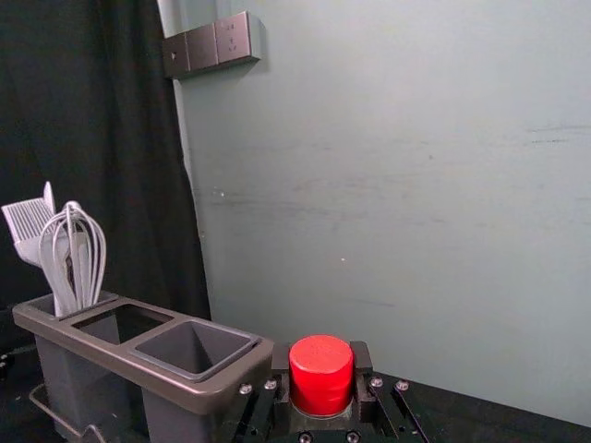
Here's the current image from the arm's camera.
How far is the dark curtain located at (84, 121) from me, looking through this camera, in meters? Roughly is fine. I'd estimate 0.79 m.
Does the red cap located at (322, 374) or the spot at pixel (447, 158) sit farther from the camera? the spot at pixel (447, 158)
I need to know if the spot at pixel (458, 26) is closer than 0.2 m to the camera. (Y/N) N
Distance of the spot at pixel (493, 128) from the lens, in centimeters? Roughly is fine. The depth is 58 cm.
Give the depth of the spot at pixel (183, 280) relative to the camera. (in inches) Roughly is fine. Roughly 37 in.
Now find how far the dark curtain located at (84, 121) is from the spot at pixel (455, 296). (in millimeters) roughly 851 mm
